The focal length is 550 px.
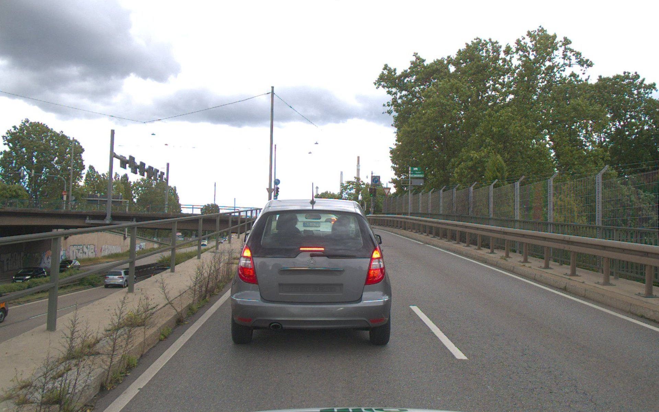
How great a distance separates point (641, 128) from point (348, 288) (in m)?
59.0

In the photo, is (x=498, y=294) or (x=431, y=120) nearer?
(x=498, y=294)

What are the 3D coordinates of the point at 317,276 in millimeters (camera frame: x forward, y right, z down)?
(5697, -182, 728)

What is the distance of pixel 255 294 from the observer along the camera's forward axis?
18.7ft

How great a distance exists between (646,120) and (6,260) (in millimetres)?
70813

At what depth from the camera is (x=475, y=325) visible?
23.9 ft

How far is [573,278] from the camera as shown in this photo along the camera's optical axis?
433 inches

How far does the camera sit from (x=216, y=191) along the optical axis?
55841 mm

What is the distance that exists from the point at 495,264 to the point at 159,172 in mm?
63135

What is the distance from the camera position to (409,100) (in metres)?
46.9

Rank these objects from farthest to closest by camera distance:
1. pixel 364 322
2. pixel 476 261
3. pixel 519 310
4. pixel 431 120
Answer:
pixel 431 120, pixel 476 261, pixel 519 310, pixel 364 322

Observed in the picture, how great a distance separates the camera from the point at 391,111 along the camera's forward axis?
145ft

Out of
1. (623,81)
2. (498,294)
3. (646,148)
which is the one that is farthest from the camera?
(623,81)

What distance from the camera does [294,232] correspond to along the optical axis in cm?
734

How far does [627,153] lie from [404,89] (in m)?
28.0

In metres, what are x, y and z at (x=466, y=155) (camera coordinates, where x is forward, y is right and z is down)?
(32.93, 7.84, -2.70)

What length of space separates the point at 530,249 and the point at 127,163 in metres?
51.9

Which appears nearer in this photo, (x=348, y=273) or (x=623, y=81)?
(x=348, y=273)

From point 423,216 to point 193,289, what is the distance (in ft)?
76.6

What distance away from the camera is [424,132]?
35.6 meters

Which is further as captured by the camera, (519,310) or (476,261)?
(476,261)

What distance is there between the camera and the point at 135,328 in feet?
17.7

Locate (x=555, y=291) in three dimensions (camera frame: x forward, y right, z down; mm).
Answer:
(10336, 4123, 1578)
